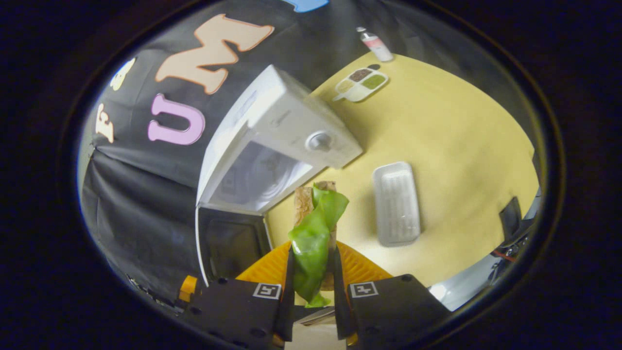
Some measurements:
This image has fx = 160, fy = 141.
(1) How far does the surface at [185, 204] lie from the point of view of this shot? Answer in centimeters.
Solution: Close to 67.5 centimetres.
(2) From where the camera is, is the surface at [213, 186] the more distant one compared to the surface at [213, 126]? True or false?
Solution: false
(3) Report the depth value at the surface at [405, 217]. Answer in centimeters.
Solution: 23.2 centimetres or so.
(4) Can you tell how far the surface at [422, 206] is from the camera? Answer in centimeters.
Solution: 22.6 centimetres.
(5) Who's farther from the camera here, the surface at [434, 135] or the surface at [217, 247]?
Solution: I think the surface at [217, 247].
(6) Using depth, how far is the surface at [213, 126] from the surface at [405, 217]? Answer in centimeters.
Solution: Approximately 71.8 centimetres.
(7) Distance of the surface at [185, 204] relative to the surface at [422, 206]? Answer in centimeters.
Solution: Looks like 105.2 centimetres.
